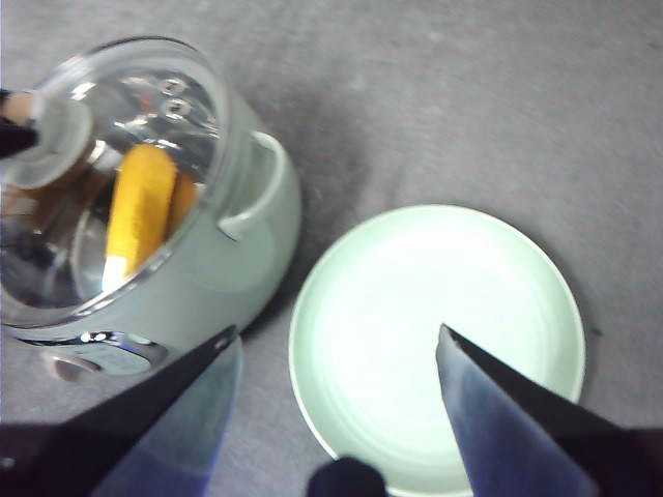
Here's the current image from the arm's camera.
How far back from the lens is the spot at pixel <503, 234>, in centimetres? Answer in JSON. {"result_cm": 33.6}
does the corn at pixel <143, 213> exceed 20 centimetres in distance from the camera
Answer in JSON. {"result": true}
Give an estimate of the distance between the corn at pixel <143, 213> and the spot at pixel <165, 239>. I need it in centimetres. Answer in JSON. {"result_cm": 3.2}
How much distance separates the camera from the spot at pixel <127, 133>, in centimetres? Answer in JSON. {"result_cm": 40.4}
